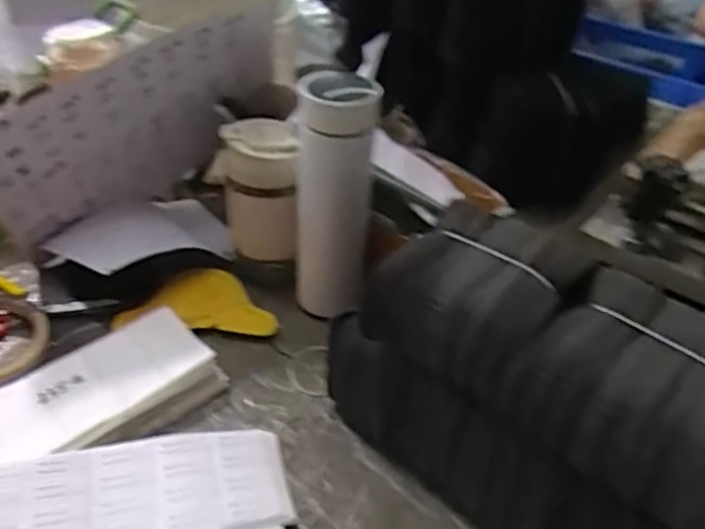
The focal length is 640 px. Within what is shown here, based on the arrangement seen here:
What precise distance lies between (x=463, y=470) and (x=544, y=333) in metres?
0.135

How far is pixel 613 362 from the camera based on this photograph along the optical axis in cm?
37.2

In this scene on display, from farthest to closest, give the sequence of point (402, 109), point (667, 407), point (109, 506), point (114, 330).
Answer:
point (402, 109) → point (114, 330) → point (109, 506) → point (667, 407)

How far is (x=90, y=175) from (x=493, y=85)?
17.61 inches

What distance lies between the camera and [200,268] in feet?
2.150

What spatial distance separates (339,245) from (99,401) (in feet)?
0.829

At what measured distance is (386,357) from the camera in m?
0.473

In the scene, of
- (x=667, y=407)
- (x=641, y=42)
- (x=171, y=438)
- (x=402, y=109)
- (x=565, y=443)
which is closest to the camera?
(x=667, y=407)

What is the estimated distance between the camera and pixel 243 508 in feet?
1.481

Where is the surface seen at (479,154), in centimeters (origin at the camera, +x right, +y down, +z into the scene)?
(15.3, -13.3, 77.7)

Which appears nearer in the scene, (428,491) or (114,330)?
(428,491)

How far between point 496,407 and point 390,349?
0.288ft

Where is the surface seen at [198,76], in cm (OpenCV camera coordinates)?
(-15.2, -18.5, 63.6)

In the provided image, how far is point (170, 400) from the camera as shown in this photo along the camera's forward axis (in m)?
0.521

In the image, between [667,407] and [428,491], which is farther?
[428,491]

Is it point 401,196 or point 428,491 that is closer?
point 428,491

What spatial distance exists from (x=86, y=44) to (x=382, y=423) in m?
0.441

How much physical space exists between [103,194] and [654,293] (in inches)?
20.57

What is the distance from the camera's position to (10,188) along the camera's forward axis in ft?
1.851

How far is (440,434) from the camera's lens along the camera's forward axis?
0.471 meters

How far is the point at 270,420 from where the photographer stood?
1.757 feet

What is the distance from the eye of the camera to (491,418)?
42.6 centimetres

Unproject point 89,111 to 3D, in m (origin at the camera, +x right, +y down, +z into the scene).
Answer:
(-0.235, -0.137, 0.575)
